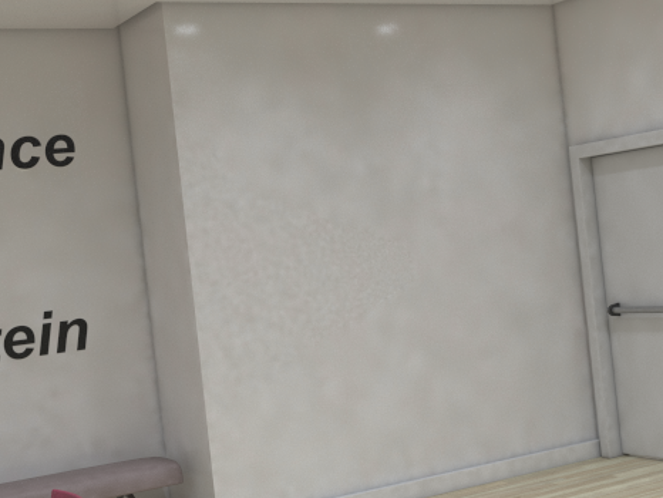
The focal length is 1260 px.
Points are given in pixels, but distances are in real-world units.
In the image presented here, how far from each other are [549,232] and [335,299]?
1.93 m

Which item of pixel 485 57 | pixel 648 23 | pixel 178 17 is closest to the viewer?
pixel 178 17

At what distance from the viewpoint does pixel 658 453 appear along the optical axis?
30.2ft

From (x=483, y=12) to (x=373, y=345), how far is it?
2647 mm

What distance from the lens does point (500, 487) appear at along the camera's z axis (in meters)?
8.93

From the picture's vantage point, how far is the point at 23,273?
856cm

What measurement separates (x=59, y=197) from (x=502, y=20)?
3.52 m

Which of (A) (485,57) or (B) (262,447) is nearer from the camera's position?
(B) (262,447)

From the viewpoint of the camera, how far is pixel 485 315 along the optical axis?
927 centimetres

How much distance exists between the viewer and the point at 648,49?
882 centimetres

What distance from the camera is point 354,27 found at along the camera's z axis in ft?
29.1

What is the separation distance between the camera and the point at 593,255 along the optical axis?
953cm

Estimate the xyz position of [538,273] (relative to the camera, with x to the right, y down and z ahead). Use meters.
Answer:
(1.57, 0.19, 9.51)

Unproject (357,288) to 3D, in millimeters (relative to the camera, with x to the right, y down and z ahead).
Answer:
(185, 272, 8775)

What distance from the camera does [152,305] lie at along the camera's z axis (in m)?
8.88

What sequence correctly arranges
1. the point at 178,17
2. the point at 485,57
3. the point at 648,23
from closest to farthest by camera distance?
1. the point at 178,17
2. the point at 648,23
3. the point at 485,57

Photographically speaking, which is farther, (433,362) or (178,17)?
(433,362)

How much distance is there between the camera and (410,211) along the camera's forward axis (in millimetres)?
9009

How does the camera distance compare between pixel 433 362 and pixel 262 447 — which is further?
pixel 433 362

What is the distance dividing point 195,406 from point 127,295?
1.04 meters

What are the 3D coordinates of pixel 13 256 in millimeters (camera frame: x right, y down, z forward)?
(-2113, 52, 8539)

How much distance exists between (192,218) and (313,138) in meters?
1.05

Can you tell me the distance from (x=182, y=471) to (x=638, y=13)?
452cm
